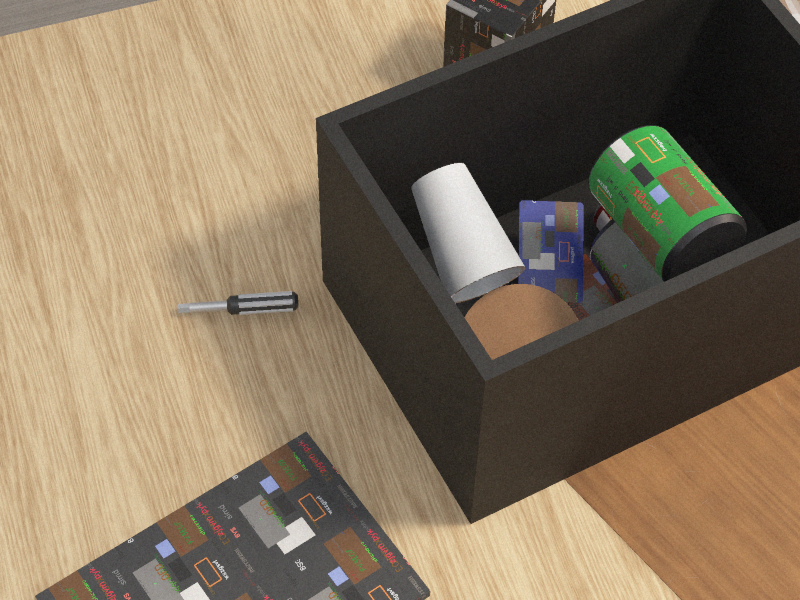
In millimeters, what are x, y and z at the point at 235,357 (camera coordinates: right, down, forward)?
(-137, 48, 1489)

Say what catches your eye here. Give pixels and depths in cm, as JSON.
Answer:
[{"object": "screwdriver", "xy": [247, 304], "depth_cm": 149.9}, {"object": "cup", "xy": [464, 234], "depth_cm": 137.8}]

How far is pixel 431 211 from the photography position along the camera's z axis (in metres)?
1.39

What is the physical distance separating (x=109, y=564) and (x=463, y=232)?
1.225 ft

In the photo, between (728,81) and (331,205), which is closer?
(331,205)

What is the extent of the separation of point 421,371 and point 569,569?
0.639 ft

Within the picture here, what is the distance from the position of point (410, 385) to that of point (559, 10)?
1.573 ft

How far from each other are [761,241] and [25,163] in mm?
675

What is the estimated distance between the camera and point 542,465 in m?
1.39

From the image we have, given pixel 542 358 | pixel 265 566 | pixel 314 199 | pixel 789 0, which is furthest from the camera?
pixel 789 0

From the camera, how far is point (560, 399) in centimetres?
130.6

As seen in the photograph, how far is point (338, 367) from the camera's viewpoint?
1.49 metres

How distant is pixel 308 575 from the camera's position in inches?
53.97

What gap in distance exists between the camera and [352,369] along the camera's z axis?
148.4 centimetres

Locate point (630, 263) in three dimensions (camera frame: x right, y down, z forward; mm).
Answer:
(179, -28, 1388)

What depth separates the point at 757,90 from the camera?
58.31 inches

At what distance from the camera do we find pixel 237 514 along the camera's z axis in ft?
4.59

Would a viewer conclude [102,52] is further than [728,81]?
Yes
